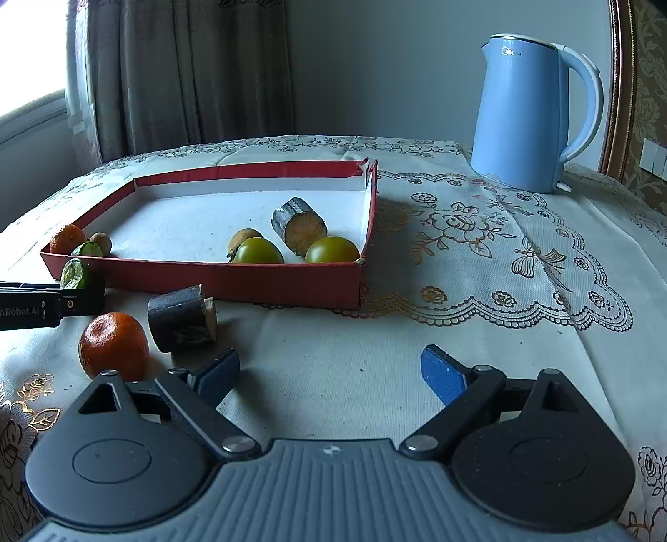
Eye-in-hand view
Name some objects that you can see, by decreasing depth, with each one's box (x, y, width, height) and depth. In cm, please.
- grey curtain: [66, 0, 227, 172], 64.9 cm
- blue electric kettle: [471, 34, 132, 159], 33.8 cm
- red and white box: [74, 159, 303, 151], 28.2 cm
- black cylindrical yam piece: [271, 197, 56, 60], 22.6 cm
- green round fruit: [71, 241, 32, 16], 21.6 cm
- green round fruit: [305, 236, 55, 27], 19.0 cm
- green round fruit: [232, 237, 52, 27], 18.9 cm
- black cylindrical yam piece: [148, 284, 69, 69], 15.3 cm

